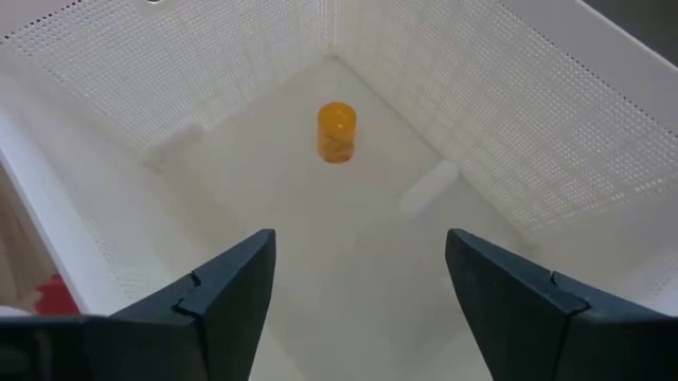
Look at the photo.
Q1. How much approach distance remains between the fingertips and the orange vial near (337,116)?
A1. 226 mm.

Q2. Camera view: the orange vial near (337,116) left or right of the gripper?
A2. Left.

